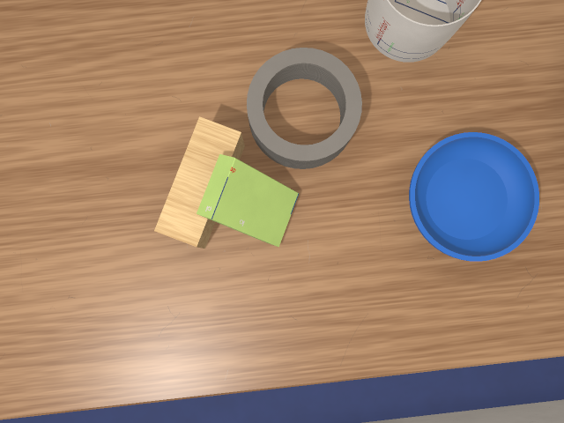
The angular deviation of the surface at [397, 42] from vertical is 2 deg.
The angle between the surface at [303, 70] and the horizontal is 90 deg.
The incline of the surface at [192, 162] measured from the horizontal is 0 deg.
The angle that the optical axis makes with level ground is 85 deg.
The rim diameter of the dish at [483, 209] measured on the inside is 113 millimetres.
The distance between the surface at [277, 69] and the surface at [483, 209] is 241 millimetres.
